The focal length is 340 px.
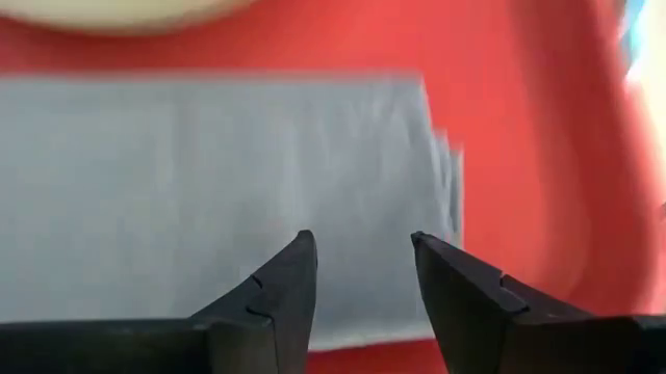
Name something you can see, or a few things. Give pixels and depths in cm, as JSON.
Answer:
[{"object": "napkin", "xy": [208, 197], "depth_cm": 15.3}]

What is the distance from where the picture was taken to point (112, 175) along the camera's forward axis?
0.154 meters

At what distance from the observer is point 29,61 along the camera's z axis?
0.165 m

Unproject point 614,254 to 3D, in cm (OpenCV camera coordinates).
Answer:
(11.9, 2.8, 14.4)

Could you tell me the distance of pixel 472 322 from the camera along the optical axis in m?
0.070

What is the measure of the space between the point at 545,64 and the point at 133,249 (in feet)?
0.712

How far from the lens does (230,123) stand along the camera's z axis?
6.29 inches

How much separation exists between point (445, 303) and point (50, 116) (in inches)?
7.50

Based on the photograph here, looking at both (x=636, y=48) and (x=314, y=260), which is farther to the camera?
(x=636, y=48)

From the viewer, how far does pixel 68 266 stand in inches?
5.71

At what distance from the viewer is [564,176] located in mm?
160

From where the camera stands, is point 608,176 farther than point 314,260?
Yes

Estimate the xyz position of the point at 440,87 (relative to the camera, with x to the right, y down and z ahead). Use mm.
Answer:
(51, -50, 168)

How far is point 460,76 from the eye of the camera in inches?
6.69

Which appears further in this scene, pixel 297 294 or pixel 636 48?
pixel 636 48

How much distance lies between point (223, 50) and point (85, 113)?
0.072 meters

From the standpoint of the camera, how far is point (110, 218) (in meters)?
0.150

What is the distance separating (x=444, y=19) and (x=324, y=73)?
0.233 feet
